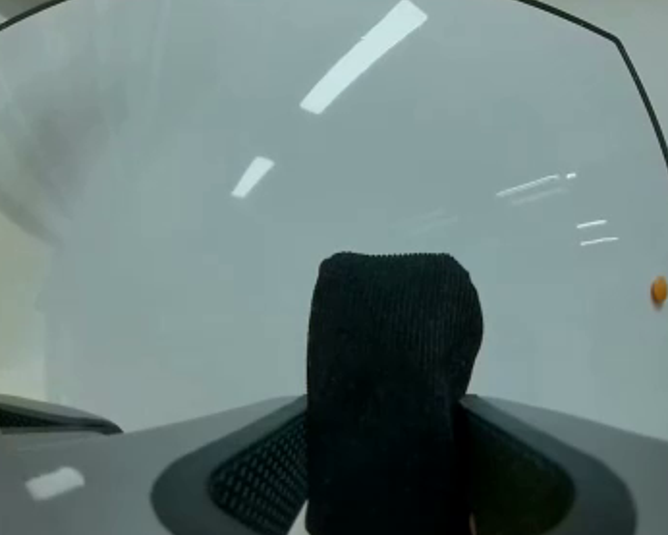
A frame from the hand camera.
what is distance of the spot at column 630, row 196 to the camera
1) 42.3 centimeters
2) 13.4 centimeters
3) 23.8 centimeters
3
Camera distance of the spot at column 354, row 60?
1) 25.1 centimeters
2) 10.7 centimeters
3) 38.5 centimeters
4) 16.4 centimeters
1
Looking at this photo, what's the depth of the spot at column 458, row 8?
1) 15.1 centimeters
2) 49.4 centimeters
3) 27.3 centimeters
3
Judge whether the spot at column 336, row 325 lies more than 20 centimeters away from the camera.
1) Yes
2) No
2
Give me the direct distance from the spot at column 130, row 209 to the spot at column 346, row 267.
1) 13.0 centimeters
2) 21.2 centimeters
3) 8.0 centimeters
2
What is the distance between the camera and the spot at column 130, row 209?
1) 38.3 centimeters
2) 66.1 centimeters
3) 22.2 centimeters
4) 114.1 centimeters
3
